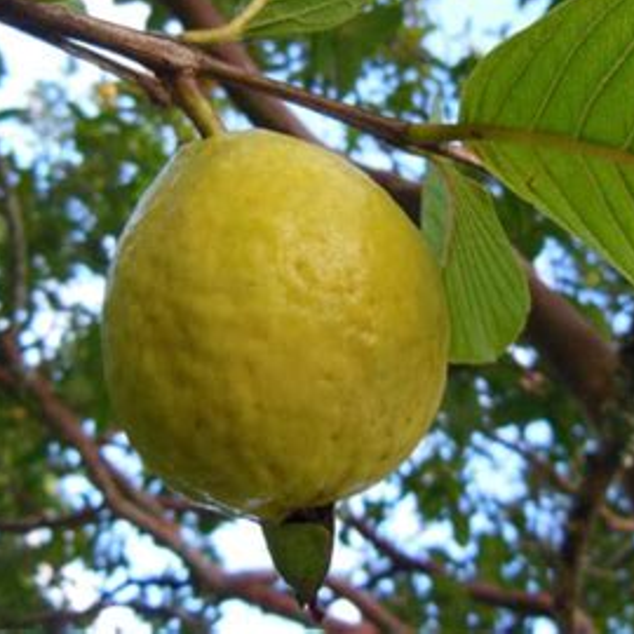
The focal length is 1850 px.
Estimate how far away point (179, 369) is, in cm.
30.7
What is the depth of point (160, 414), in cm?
30.9
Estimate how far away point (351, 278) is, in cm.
31.4
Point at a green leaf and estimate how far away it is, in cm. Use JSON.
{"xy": [473, 266], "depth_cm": 38.4}
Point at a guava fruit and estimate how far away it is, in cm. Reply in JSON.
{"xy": [273, 329], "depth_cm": 30.5}
